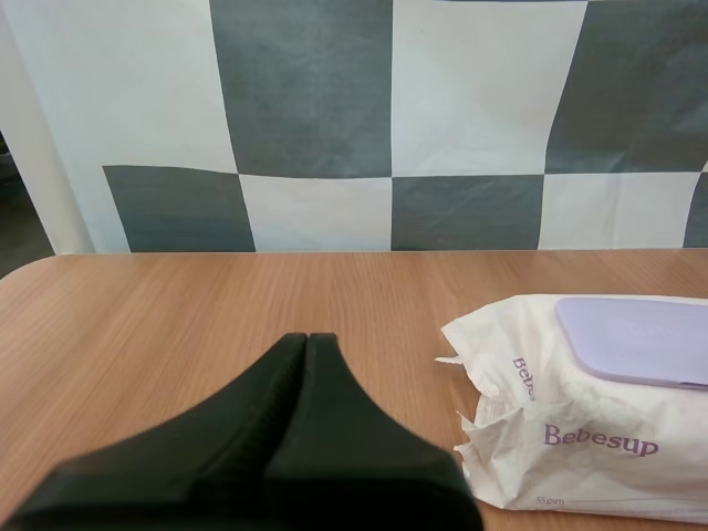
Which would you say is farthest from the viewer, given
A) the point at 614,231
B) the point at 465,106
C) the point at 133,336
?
the point at 614,231

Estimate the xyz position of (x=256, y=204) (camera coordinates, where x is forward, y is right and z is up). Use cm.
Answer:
(45.0, -11.1, 6.3)

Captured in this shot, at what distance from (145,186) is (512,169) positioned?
384mm

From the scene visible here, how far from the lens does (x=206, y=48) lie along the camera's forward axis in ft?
1.226

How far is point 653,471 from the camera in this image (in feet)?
0.653

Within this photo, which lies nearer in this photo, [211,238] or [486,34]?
[486,34]

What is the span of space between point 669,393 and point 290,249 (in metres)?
0.363

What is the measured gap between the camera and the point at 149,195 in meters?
0.463

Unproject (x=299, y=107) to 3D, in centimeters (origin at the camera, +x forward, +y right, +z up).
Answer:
(39.9, -5.8, 14.5)

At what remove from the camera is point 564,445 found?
0.663 feet

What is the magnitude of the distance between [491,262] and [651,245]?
0.180 meters

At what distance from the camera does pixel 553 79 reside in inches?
14.88

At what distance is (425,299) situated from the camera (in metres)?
0.385

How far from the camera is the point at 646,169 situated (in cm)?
42.6

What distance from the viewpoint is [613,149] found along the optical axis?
0.418m

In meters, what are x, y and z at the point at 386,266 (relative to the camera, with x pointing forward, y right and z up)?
(0.433, 0.025, -0.002)

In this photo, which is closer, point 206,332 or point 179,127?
point 206,332

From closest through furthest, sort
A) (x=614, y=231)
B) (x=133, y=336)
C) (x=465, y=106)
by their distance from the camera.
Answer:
(x=133, y=336)
(x=465, y=106)
(x=614, y=231)

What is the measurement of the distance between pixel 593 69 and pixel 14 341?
536mm

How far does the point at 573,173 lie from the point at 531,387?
0.271 meters

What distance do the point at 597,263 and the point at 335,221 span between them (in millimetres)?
270

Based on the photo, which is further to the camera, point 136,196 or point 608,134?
point 136,196

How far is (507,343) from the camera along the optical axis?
0.887ft
